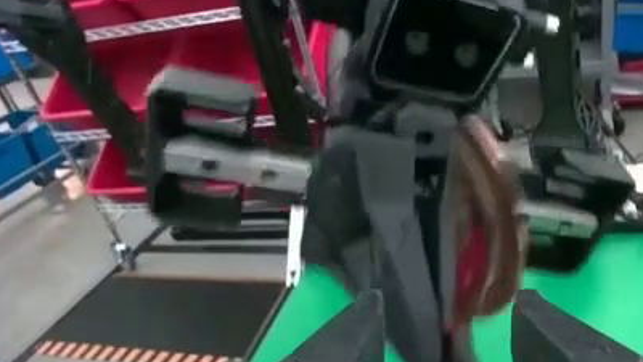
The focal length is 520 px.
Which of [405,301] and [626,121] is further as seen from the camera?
[626,121]

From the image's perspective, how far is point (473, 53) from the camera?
0.185 m

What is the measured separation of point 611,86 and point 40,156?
10.805ft

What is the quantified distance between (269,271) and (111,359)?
0.671 meters

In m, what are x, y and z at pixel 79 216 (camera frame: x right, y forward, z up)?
(-1.342, 3.125, -0.207)

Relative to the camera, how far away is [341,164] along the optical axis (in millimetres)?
174

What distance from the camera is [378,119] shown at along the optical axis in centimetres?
19.5

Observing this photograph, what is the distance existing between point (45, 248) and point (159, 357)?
4.358 feet

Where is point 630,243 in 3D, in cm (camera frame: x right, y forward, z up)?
(38.9, 60.0, -7.7)

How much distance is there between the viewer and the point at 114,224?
2521 mm

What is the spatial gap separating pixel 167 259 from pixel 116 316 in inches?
15.26

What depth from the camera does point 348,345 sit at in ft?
0.251

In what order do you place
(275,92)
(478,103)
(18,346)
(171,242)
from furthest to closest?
(171,242), (18,346), (275,92), (478,103)

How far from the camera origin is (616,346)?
0.235 ft

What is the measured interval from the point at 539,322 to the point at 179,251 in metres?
2.566

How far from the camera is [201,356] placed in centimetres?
183.4

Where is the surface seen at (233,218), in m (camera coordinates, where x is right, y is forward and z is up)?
(-0.033, 0.209, -0.015)

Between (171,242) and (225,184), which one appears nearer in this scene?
(225,184)

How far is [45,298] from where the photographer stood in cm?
241.1

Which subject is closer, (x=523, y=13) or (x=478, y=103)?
(x=523, y=13)

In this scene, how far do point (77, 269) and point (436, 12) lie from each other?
271.2cm

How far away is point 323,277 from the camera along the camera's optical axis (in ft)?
2.304

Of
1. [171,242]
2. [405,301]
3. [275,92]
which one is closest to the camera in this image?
[405,301]
